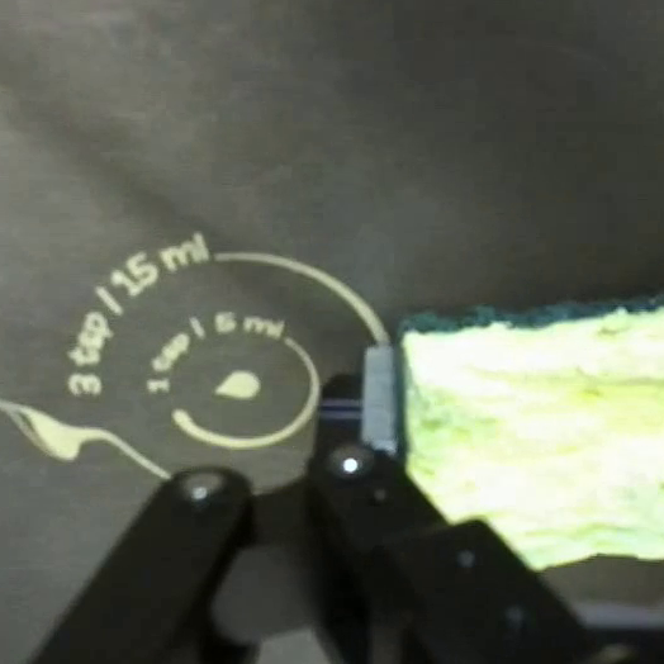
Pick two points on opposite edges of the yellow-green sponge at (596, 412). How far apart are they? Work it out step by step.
Actual span ≈ 4.4 cm
Opposite edges: (591, 309), (603, 556)
Span in the image = √((603 - 591)² + (556 - 309)²) = 247 px
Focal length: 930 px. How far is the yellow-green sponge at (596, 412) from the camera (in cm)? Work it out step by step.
Depth = focal length × actual span / span in the image = 930 × 4.4 / 247 = 16.6 cm
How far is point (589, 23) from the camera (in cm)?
13.6
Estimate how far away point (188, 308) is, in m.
0.16
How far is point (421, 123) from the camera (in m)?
0.14
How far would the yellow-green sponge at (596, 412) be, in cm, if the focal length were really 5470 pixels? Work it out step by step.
Depth = focal length × actual span / span in the image = 5470 × 4.4 / 247 = 97.4 cm
